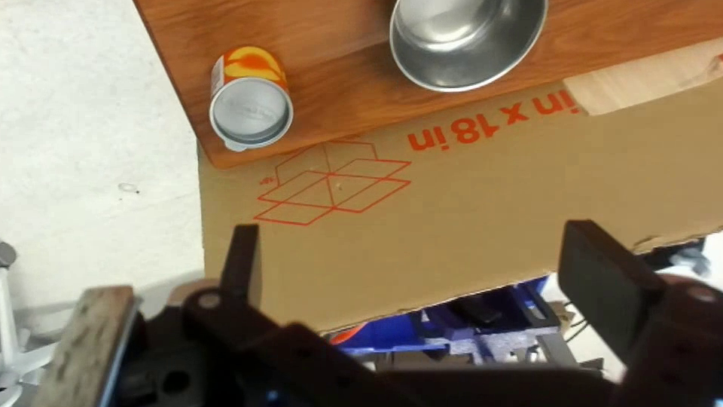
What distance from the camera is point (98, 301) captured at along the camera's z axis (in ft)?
0.357

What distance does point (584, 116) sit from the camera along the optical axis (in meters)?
0.511

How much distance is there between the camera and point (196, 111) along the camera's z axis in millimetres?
479

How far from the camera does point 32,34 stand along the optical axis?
106.5 cm

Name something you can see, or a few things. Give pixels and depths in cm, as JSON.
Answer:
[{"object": "can", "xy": [251, 96], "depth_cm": 42.1}]

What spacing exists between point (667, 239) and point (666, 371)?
0.395 meters

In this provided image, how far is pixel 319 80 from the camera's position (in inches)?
18.93

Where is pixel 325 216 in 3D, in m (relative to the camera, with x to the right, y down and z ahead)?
(-0.033, 0.012, 0.500)

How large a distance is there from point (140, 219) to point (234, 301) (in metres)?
1.443

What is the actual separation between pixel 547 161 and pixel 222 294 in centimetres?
42.7

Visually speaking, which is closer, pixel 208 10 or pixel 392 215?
pixel 208 10

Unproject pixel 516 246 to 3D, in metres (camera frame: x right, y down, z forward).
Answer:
(0.123, 0.034, 0.458)

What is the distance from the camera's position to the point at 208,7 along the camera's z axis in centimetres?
41.9

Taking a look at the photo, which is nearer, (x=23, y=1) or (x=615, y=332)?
(x=615, y=332)

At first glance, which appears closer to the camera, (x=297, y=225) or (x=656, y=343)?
(x=656, y=343)

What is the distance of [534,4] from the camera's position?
0.420m

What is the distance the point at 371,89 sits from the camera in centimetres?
49.7
